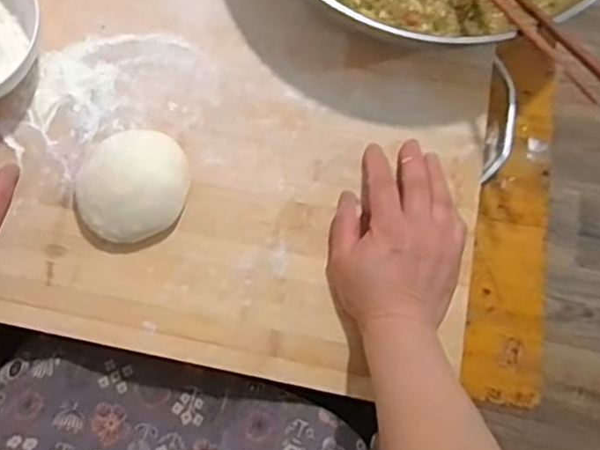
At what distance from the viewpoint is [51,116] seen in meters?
0.502

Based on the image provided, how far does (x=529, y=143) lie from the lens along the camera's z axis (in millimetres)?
601

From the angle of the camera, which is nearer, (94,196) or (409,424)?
(409,424)

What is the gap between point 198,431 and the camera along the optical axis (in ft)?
1.752

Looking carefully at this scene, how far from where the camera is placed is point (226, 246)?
0.520 metres

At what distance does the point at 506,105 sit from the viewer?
1.914 feet

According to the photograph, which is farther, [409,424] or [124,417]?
[124,417]

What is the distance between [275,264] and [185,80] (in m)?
0.169

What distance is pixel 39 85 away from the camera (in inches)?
19.79

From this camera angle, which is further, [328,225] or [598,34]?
[598,34]

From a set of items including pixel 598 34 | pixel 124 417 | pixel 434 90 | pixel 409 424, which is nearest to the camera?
pixel 409 424

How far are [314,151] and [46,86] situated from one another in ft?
0.753

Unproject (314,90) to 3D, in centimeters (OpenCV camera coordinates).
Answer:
(0.9, -11.3, 55.1)

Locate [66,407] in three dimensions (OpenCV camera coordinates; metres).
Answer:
(-0.187, 0.146, 0.502)

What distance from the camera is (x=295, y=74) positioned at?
55.0 centimetres

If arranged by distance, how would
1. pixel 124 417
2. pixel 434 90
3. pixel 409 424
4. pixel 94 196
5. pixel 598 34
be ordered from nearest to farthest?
1. pixel 409 424
2. pixel 94 196
3. pixel 124 417
4. pixel 434 90
5. pixel 598 34

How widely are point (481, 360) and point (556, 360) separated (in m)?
0.649

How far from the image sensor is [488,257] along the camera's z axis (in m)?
0.581

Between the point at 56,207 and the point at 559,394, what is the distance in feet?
3.012

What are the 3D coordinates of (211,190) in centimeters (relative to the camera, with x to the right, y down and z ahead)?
(-7.4, -2.8, 52.3)

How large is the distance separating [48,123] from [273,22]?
0.691ft

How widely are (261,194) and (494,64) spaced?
8.85 inches

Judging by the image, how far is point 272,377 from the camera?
514 millimetres
